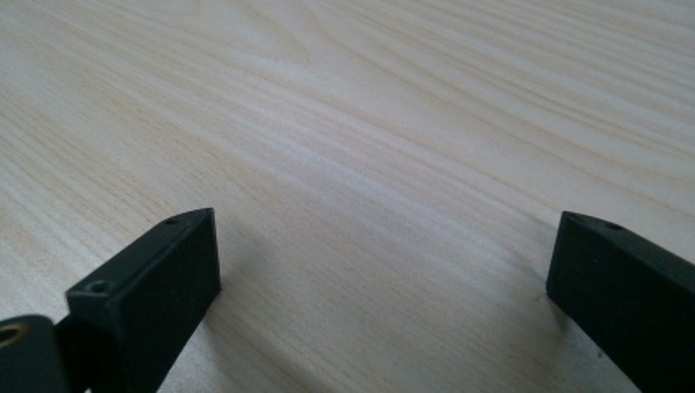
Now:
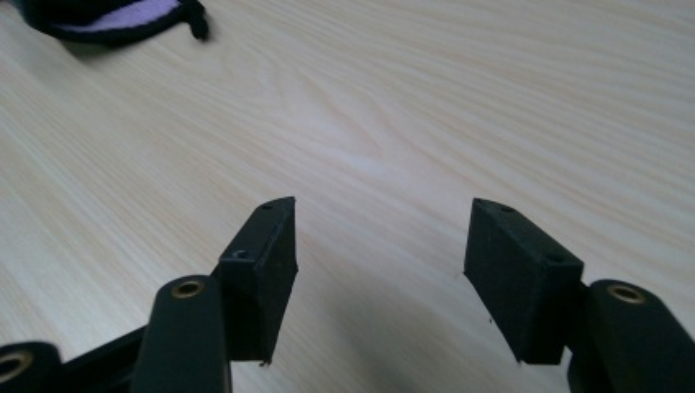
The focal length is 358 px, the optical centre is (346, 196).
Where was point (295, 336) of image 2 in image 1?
hidden
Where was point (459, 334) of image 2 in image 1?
[394, 248]
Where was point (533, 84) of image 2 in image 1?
out of view
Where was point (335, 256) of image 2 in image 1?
[249, 170]
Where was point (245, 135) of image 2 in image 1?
[148, 43]
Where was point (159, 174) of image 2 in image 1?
[38, 88]
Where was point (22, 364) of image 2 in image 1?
on the gripper
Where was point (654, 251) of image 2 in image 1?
[615, 151]
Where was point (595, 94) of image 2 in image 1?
out of view
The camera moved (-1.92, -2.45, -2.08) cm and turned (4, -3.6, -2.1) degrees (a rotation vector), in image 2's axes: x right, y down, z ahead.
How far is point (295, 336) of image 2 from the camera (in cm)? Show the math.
In image 1: hidden, so can't triangulate
Depth ≈ 12.2 cm
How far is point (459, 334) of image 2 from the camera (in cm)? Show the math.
In image 1: (394, 248)
Lens distortion: small
Corrected for the turn = (394, 248) rotated by (-4, 3.6, 2.1) degrees = (415, 277)
Shift in y = 277 − 334 = -57 px
Pixels from centre = 277 − 196 = 81 px
Depth = (focal length × move down − pixels from centre × move ahead) / shift = (358 × (-2.45) − 81 × (-2.08)) / (-57) = (-877.1 − (-168.48)) / (-57) = -708.62 / (-57) = 12.4 cm
